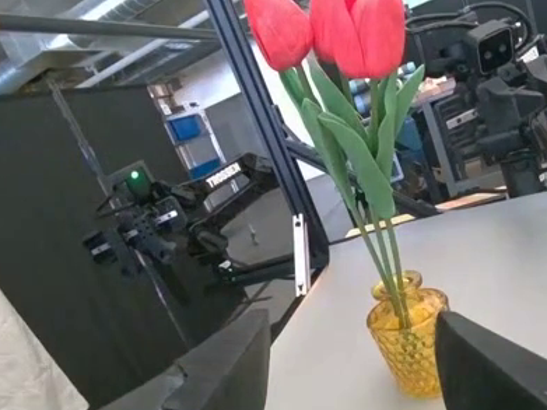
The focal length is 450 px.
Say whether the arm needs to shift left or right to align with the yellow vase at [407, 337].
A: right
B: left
A
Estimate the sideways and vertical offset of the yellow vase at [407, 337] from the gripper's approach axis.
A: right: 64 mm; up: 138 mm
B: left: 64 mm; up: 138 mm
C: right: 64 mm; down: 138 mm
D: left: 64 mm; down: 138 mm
C
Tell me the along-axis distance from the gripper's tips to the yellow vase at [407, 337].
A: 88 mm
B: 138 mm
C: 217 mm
C
